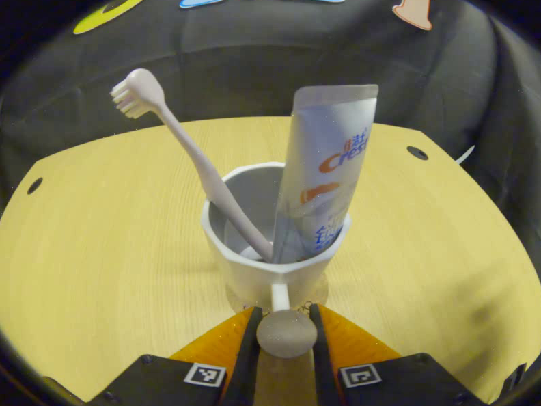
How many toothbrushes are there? There is one toothbrush.
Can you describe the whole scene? A white cup holding a pale toothbrush and a tube of toothpaste stands on a light wood-coloured table. Black and orange gripper fingers reach in from the bottom of the view, on either side of the cup's handle. Dark fabric hangs behind the table, with bits of colourful shapes at the top.
Work out whether the yellow wooden desktop at pixel [106, 241] or the spot at pixel [325, 295] is the more distant one. Return JSON. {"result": "yellow wooden desktop"}
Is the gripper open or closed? Partly open, around the handle
